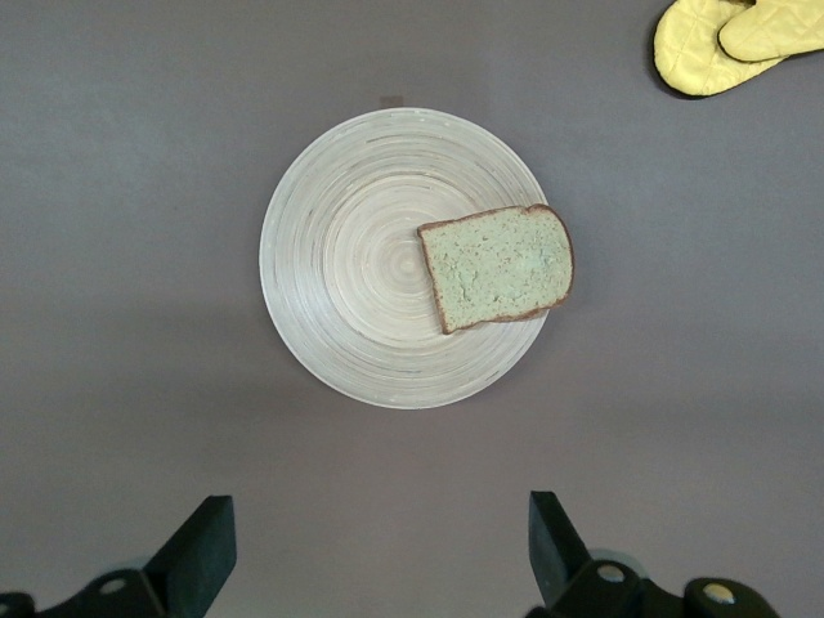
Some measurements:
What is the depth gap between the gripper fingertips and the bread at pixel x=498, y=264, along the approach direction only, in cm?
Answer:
Looking down the gripper's axis, the fingertips are behind the bread at pixel x=498, y=264 by 33.6cm.
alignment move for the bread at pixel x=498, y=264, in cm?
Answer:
Centering the claw on the bread at pixel x=498, y=264 means moving it 9.1cm to the right and 8.2cm up.
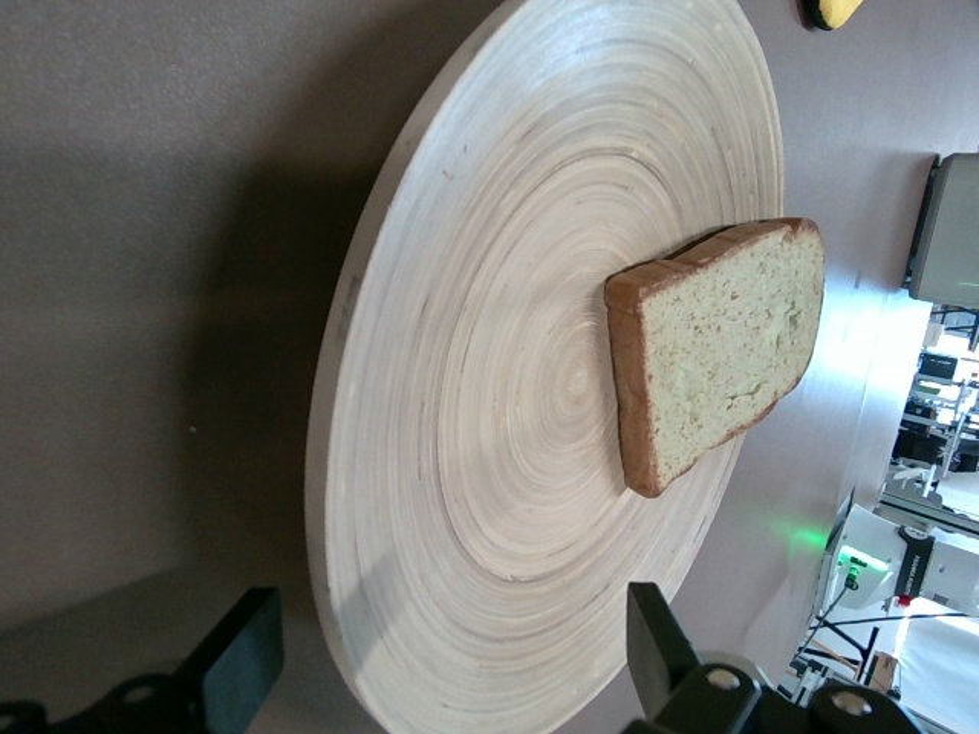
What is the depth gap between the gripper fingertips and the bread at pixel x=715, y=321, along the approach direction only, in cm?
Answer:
Looking down the gripper's axis, the fingertips are behind the bread at pixel x=715, y=321 by 12.5cm.
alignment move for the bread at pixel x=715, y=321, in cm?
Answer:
Centering the claw on the bread at pixel x=715, y=321 means moving it 11.5cm to the right and 7.6cm up.
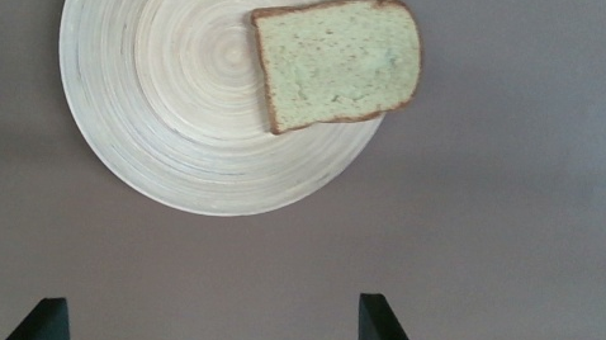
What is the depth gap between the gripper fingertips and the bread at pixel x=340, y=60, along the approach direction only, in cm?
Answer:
Looking down the gripper's axis, the fingertips are behind the bread at pixel x=340, y=60 by 28.3cm.
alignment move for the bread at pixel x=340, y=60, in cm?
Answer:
Centering the claw on the bread at pixel x=340, y=60 means moving it 9.3cm to the right and 9.1cm up.
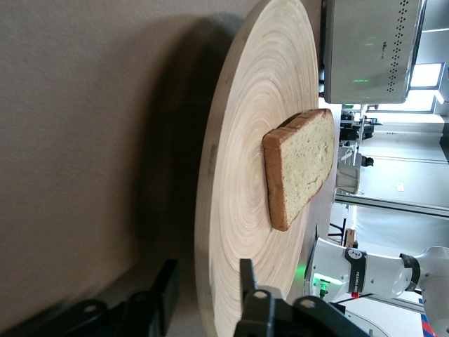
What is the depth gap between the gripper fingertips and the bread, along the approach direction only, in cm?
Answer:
Looking down the gripper's axis, the fingertips are behind the bread by 13.8cm.
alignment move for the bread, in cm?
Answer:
Centering the claw on the bread means moving it 8.8cm to the right and 7.5cm up.
